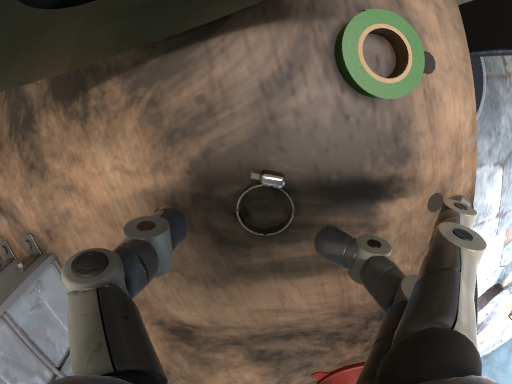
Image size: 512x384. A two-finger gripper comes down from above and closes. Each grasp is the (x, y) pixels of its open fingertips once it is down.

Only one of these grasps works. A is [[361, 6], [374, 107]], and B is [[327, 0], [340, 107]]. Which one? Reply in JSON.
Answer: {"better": "A", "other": "slips"}

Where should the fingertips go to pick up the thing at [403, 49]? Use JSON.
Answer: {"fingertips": [[352, 0], [395, 111]]}

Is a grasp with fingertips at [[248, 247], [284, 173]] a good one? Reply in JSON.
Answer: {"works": false, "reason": "blocked"}

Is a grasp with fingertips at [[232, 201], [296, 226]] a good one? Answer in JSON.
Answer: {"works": false, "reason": "blocked"}

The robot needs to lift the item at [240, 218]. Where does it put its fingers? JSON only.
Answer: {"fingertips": [[232, 222], [301, 212]]}

